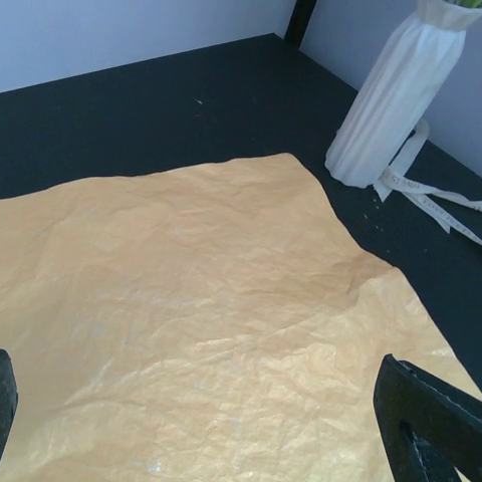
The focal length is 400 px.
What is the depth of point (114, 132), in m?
0.56
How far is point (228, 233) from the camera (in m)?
0.47
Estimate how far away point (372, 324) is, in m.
0.41
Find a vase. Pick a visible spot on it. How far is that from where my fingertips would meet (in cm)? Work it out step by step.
Where the fingertips would meet: at (197, 379), depth ~ 9.6 cm
Vase: at (421, 52), depth ~ 41.4 cm
Forward = object depth - fingertip depth = 41.4 - 9.6 = 31.8 cm
Right of the fingertips ~ 24.0 cm
Down from the fingertips ~ -23.6 cm
Total distance = sqrt(forward**2 + right**2 + down**2) = sqrt(31.8**2 + 24.0**2 + (-23.6)**2) = 46.3 cm
